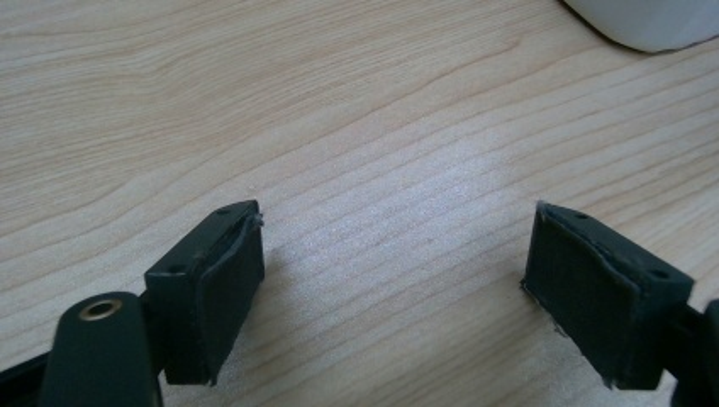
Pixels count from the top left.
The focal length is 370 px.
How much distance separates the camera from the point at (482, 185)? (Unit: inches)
5
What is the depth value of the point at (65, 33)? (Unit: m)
0.15
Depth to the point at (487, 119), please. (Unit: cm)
14
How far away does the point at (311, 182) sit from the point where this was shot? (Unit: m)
0.12
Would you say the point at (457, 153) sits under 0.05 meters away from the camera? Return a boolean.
False
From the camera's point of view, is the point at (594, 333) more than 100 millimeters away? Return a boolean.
False
